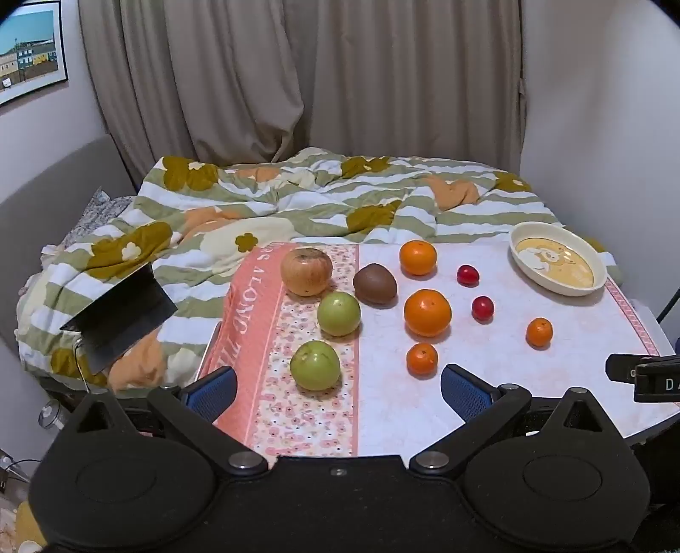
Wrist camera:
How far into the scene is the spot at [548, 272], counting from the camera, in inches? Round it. around 18 inches
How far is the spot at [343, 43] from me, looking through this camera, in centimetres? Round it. around 112 centimetres
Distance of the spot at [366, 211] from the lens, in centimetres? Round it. around 95 centimetres
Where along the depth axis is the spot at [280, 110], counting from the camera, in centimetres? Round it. around 123 centimetres
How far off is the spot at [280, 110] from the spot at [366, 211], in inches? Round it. around 29 inches
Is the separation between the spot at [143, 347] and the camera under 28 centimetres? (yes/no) no
